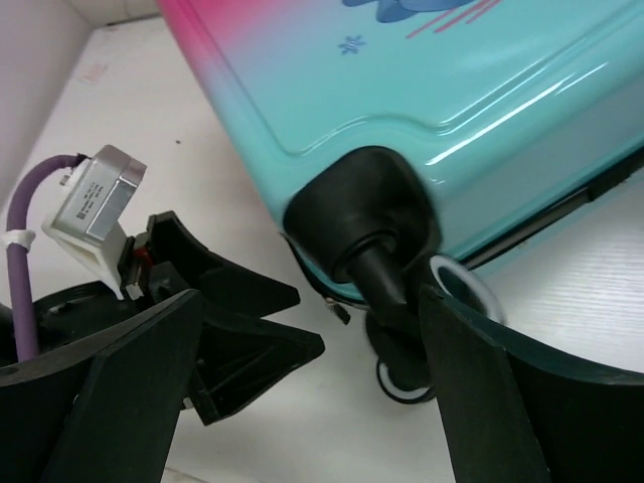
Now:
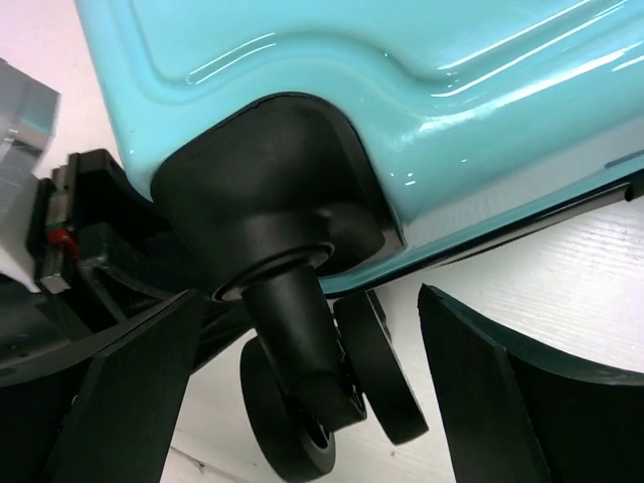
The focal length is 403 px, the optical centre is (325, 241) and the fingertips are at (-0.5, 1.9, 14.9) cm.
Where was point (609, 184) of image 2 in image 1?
[573, 187]
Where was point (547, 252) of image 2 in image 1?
[560, 271]
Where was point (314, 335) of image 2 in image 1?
[393, 284]
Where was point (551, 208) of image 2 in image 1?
[544, 210]
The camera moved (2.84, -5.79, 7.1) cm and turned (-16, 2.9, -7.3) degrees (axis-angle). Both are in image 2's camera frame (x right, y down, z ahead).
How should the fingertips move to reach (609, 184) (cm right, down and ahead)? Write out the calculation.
Match in image 1: (573, 187)
Lens distortion: small
Corrected for the turn = (573, 187) rotated by (16, -2.9, 7.3) degrees = (574, 102)
Shift in y = 102 - 184 = -82 px
Pixels from centre = 102 - 241 = -139 px
Depth = (focal length × move down - pixels from centre × move ahead) / shift = (403 × (-5.79) - (-139) × 7.1) / (-82) = (-2333.37 - (-986.9)) / (-82) = -1346.47 / (-82) = 16.4 cm
Right of the camera = (x - centre x) × depth / focal length = (609 - 325) × 16.4 / 403 = 11.6 cm
Down from the camera = (y - centre y) × depth / focal length = (184 - 241) × 16.4 / 403 = -2.3 cm
Offset = (right, down, depth) - fingertips = (11.6, -2.3, 16.4) - (-0.5, 1.9, 14.9) = (12.1, -4.2, 1.5) cm
Is that point where the fingertips would close? no
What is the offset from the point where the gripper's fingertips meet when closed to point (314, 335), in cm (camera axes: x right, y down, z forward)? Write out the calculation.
Match in image 1: (393, 284)
Lens distortion: small
Corrected for the turn = (393, 284) rotated by (16, -2.9, 7.3) degrees = (374, 178)
Shift in y = 178 - 335 = -157 px
Pixels from centre = 178 - 241 = -63 px
Depth = (focal length × move down - pixels from centre × move ahead) / shift = (403 × (-5.79) - (-63) × 7.1) / (-157) = (-2333.37 - (-447.3)) / (-157) = -1886.07 / (-157) = 12.0 cm
Right of the camera = (x - centre x) × depth / focal length = (314 - 325) × 12.0 / 403 = -0.3 cm
Down from the camera = (y - centre y) × depth / focal length = (335 - 241) × 12.0 / 403 = 2.8 cm
Offset = (right, down, depth) - fingertips = (-0.3, 2.8, 12.0) - (-0.5, 1.9, 14.9) = (0.2, 0.9, -2.9) cm
Is that point where the fingertips would close? maybe
